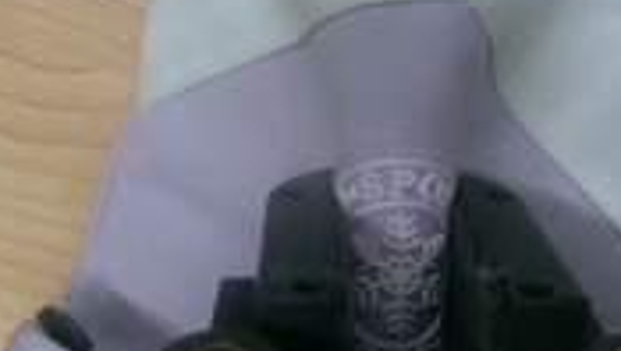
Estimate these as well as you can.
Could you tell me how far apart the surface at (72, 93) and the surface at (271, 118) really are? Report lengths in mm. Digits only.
74
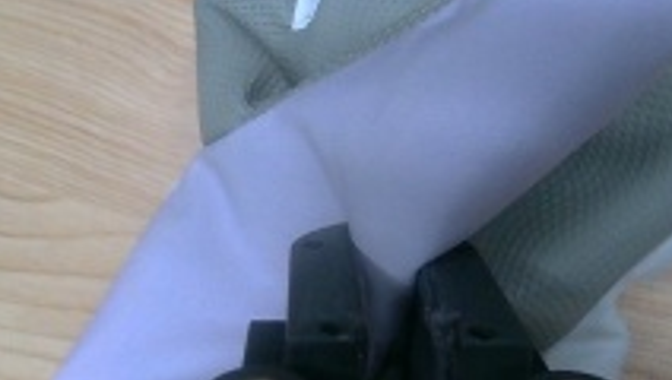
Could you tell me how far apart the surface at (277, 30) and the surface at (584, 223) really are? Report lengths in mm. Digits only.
70
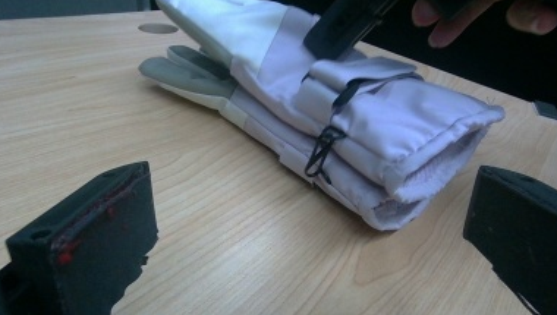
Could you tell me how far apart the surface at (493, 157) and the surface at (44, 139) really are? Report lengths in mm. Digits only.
329
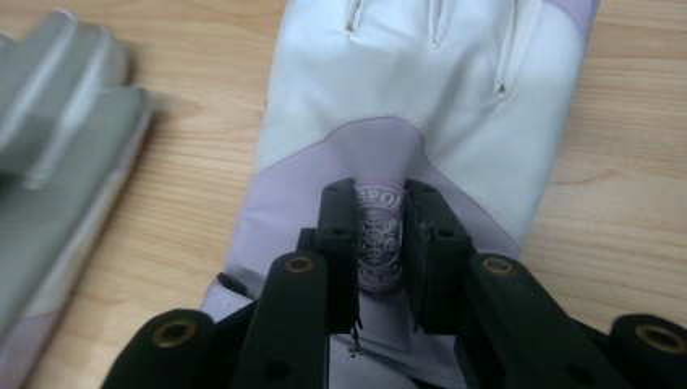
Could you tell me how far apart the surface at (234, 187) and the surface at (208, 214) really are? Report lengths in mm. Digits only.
17
